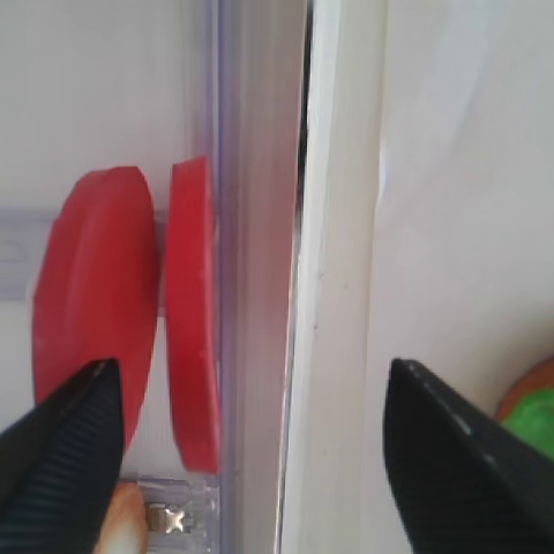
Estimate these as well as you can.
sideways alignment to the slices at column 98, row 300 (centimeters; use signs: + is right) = -3.5
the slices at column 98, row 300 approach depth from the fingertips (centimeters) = 1.2
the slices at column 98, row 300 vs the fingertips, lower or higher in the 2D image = higher
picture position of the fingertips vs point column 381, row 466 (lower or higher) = higher
